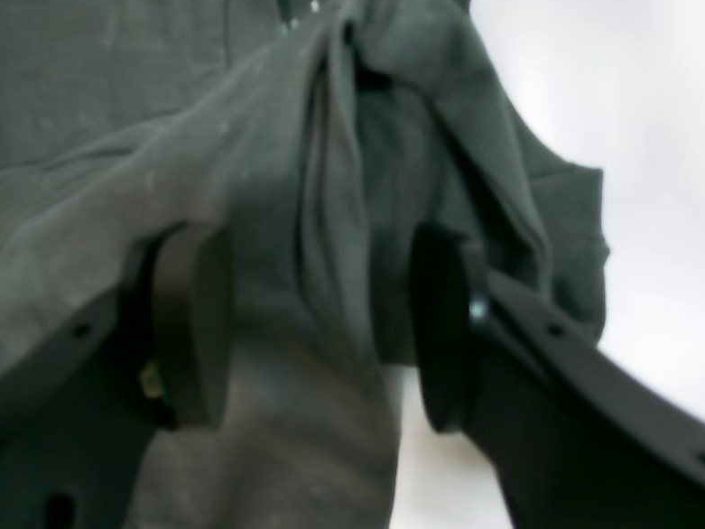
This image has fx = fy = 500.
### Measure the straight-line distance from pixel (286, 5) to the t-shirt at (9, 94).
about 9.2 cm

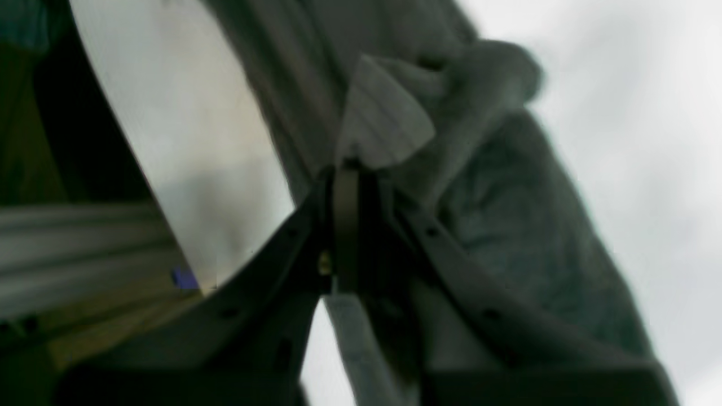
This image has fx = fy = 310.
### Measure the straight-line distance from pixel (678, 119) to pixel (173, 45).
about 35.0 cm

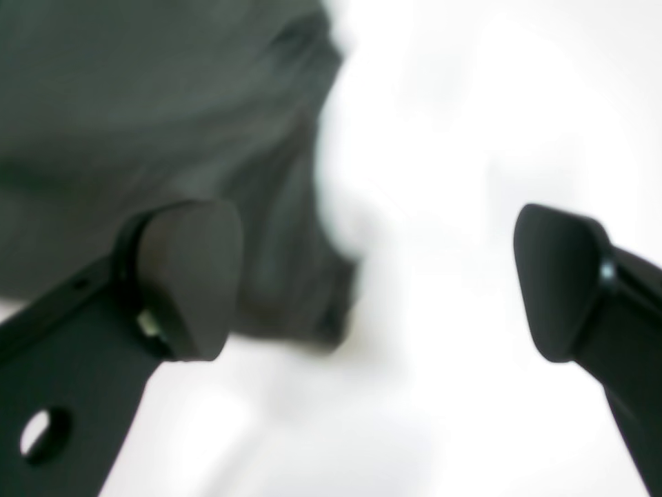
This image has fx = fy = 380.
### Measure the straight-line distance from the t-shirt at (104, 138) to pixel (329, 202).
about 11.2 cm

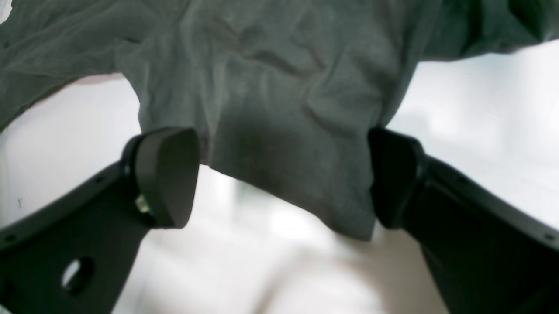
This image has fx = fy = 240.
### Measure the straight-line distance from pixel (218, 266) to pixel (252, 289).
about 3.0 cm

